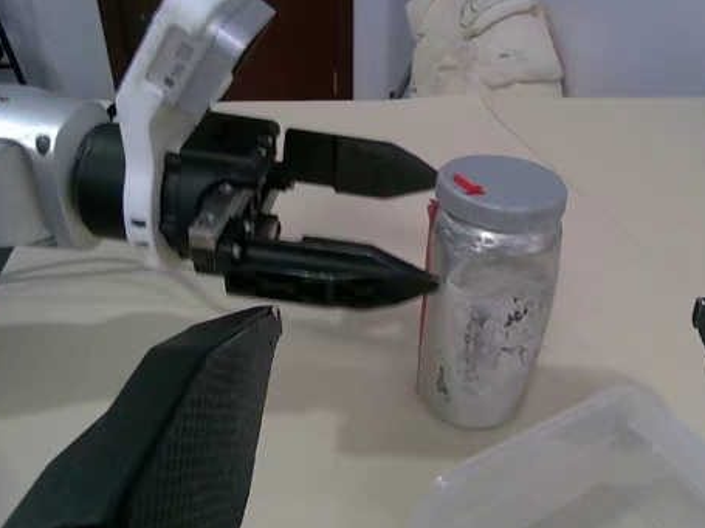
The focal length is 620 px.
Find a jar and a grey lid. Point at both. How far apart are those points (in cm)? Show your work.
Jar: pixel (493, 251), depth ≈ 22.6 cm
Grey lid: pixel (524, 197), depth ≈ 22.7 cm
Difference in the image plane ≈ 2.3 cm
Depth difference = 22.7 - 22.6 = 0.1 cm
Total distance = √(difference in the image plane² + depth difference²) = √(2.3² + 0.1²) = 2.3 cm
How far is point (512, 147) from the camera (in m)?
0.589
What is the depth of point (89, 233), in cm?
24.2
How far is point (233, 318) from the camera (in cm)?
9.0
